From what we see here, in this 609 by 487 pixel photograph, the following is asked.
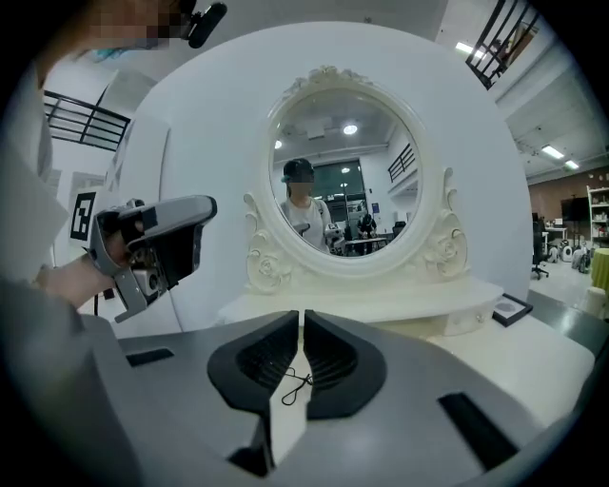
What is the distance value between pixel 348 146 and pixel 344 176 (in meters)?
1.148

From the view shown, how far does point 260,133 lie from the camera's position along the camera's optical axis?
1.361ft

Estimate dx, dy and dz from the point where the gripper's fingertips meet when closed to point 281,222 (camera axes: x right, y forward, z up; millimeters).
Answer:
(-61, 291, 107)

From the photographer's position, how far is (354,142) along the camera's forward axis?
4.331 meters

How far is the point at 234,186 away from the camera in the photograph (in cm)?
45.7

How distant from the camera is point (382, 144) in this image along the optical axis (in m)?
4.138

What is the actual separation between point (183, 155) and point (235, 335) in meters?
0.884

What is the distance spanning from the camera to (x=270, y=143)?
1.356 feet

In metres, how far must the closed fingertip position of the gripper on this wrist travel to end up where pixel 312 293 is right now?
0.312

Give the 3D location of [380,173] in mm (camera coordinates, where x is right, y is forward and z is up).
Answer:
(2602, 4426, 2366)

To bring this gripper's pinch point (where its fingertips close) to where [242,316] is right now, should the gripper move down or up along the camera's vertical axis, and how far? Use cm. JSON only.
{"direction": "down", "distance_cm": 13.2}

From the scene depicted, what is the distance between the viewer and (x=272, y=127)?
401 mm

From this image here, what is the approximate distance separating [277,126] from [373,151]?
5.479 meters

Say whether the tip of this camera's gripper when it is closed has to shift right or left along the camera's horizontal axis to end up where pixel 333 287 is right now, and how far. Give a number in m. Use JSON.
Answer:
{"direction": "right", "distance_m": 0.085}

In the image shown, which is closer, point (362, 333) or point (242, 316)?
point (362, 333)

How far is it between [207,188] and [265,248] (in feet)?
1.178

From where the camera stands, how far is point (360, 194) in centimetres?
451.8

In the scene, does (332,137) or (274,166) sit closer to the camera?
(274,166)

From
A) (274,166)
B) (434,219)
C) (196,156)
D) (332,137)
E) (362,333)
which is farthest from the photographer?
(332,137)

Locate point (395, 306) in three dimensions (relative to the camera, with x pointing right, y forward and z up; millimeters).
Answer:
(197, 270, -144)

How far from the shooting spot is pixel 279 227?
1.300ft

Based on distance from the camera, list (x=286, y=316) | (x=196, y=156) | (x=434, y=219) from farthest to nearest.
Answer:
(x=196, y=156) > (x=434, y=219) > (x=286, y=316)

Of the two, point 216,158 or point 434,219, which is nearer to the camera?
point 434,219

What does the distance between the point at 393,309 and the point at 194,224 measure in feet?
1.232

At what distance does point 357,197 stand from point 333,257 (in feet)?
15.465

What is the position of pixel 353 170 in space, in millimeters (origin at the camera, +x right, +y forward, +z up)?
(1644, 4516, 2425)

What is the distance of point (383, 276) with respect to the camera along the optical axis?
348mm
